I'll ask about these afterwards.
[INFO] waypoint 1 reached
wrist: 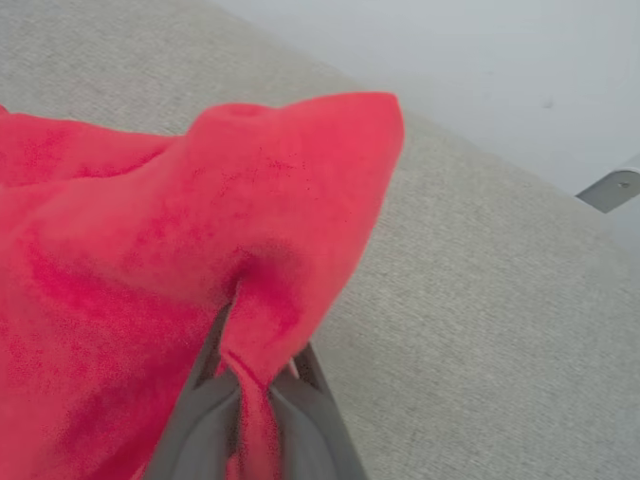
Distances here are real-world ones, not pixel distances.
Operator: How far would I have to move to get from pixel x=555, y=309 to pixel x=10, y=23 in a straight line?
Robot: 398 millimeters
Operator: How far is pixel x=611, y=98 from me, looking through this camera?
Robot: I'd estimate 460 millimeters.
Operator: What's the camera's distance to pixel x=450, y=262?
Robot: Pixel x=450, y=262 sits about 305 millimeters away.
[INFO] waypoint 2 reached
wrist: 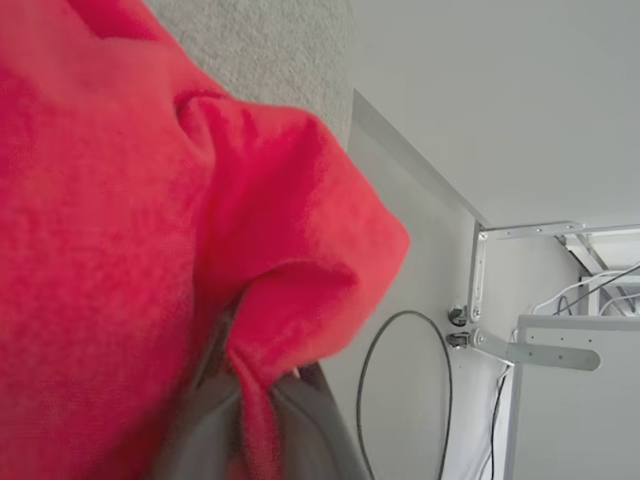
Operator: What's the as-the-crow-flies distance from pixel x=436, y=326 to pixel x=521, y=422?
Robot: It's about 271 millimeters.
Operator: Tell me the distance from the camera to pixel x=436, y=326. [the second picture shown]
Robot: It's 1027 millimeters away.
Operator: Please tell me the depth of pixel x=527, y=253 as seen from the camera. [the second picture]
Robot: It's 1406 millimeters away.
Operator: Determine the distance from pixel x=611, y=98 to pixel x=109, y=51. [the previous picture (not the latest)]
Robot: It comes to 437 millimeters.
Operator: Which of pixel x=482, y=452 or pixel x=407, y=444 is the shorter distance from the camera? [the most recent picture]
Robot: pixel x=407, y=444
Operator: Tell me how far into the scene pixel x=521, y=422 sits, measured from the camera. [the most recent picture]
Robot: It's 1051 millimeters away.
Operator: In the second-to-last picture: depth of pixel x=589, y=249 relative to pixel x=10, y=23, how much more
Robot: Something like 94 millimeters.
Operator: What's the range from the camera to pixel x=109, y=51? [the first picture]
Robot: Roughly 287 millimeters from the viewpoint.
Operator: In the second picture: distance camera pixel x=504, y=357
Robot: The depth is 1121 millimeters.
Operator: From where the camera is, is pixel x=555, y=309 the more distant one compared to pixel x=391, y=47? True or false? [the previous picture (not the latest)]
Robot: False.
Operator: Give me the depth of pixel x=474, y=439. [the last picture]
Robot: The depth is 1126 millimeters.
